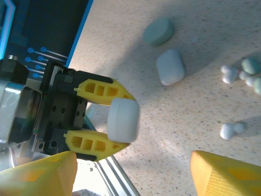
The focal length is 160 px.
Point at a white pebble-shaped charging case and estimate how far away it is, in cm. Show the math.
Location: (123, 120)
Edge pixels: (121, 142), (125, 98)
Size in the image = sqrt((125 - 121)**2 + (142 - 98)**2) = 44 px
Actual size ~ 4.1 cm
Depth = focal length * actual size / size in the image = 160 * 4.1 / 44 = 14.9 cm
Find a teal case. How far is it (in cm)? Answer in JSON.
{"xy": [159, 31], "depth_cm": 28.8}
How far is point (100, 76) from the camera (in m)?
0.164
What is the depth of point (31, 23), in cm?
55.1
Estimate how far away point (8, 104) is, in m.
0.098
